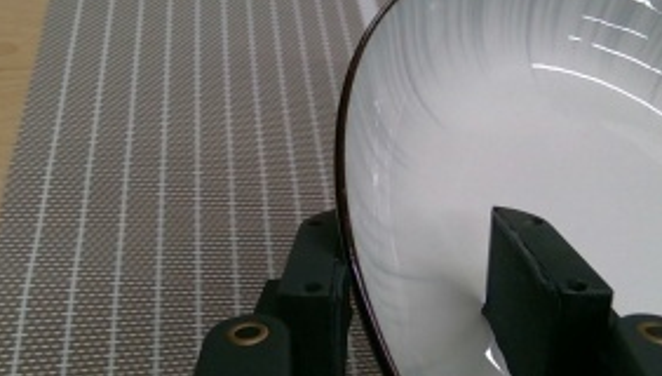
In this image, the depth of the point at (34, 330) is roughly 0.159m.
Measured from the camera, the point at (38, 356) is 0.155m away.
The range from the camera to the point at (649, 245) is 0.162m.
The distance from the point at (38, 356) to the point at (315, 229) is 0.112m.
Of the point at (315, 229) and the point at (90, 165), the camera is farther from the point at (90, 165).
The distance from the camera to the point at (571, 219) is 0.163m.
The depth of the point at (524, 125) is 0.172m.
